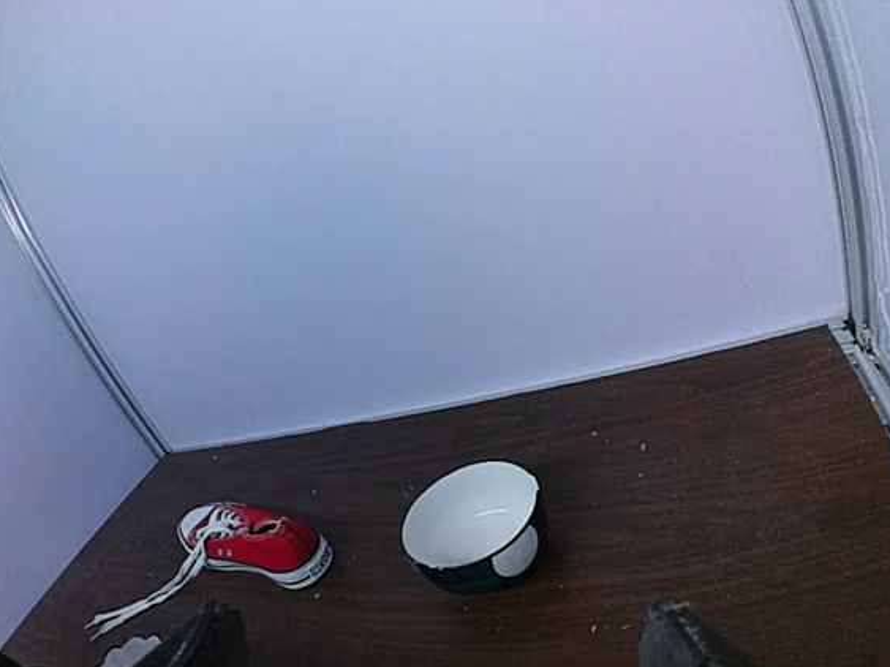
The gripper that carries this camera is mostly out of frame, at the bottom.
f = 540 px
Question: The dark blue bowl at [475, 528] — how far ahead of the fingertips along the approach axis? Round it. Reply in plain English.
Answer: Roughly 27 centimeters.

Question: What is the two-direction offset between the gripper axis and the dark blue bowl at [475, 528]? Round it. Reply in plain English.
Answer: Go 3 centimeters right and 22 centimeters down.

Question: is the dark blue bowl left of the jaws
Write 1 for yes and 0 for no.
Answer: 0

